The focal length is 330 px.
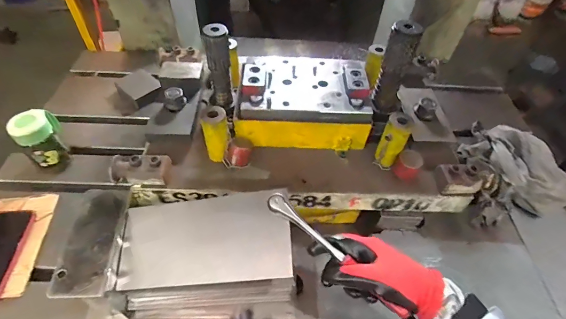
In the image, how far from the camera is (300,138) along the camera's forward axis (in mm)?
587

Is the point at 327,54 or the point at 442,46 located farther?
the point at 327,54

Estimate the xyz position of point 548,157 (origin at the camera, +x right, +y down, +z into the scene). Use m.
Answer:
(0.594, -0.004, 0.731)

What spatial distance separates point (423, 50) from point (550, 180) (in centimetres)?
51.1

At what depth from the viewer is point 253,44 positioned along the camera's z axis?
4.882 ft

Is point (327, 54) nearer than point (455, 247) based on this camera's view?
No

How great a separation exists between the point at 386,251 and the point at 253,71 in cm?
37.9

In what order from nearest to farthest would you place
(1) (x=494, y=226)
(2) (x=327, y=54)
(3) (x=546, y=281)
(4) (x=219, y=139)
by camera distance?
(4) (x=219, y=139)
(3) (x=546, y=281)
(1) (x=494, y=226)
(2) (x=327, y=54)

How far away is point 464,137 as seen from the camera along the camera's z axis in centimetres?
84.9

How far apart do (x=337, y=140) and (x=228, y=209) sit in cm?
24.3

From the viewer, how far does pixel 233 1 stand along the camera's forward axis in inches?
87.25

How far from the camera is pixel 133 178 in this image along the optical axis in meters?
0.520

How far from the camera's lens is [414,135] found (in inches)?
23.82

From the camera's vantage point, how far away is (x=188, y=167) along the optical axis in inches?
22.44

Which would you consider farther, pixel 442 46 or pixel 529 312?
pixel 442 46

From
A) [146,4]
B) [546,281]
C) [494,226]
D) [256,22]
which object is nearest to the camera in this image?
[546,281]

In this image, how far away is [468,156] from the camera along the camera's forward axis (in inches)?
30.46

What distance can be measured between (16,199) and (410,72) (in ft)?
2.877

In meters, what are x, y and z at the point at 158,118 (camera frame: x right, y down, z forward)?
(-0.232, -0.077, 0.607)

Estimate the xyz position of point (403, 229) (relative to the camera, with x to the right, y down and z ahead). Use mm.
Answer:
(226, 131, 609)

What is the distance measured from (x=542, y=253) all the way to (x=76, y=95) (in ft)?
3.743

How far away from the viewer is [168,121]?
604 millimetres

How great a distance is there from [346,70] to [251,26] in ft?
6.186
